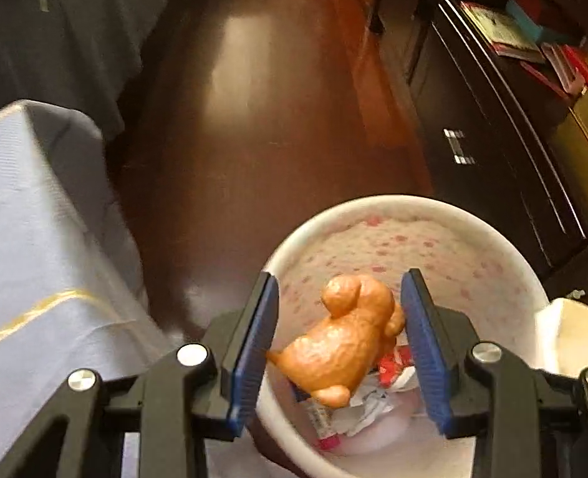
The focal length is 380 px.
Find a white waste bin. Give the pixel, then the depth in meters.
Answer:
(472, 222), 0.272 meters

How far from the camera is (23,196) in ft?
0.565

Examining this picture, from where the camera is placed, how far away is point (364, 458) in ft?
1.196

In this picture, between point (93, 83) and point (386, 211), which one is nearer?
point (386, 211)

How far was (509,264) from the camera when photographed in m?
0.266

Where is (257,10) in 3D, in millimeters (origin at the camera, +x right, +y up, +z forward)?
(-152, 811, 1202)

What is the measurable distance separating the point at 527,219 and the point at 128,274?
1.782 ft

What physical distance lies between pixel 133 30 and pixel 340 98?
22.47 inches

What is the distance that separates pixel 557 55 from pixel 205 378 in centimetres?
74.2

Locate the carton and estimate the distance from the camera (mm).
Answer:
(575,331), 144 mm

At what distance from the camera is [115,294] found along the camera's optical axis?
0.219 m

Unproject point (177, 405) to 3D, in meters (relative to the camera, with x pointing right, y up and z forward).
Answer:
(-0.023, -0.033, 0.067)

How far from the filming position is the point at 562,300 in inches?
6.05

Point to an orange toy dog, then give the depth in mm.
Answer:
(341, 344), 108 mm

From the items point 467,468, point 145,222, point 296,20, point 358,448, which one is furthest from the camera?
point 296,20

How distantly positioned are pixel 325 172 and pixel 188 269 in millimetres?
371

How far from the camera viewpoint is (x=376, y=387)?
417 mm

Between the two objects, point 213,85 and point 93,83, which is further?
point 213,85

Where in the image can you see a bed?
[29, 19]

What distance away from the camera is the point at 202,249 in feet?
2.434

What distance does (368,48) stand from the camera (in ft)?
3.662
